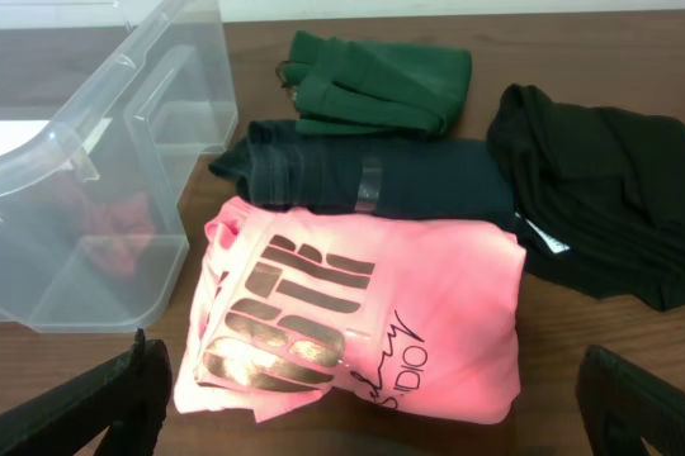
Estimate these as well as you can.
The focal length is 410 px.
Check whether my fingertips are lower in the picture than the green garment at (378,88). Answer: Yes.
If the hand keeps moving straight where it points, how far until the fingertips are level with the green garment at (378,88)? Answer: 275 mm along the approach axis.
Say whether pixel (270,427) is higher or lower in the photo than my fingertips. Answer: In the photo, pixel (270,427) appears lower than the fingertips.
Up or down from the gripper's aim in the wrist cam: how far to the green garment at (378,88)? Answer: About 35 mm up.
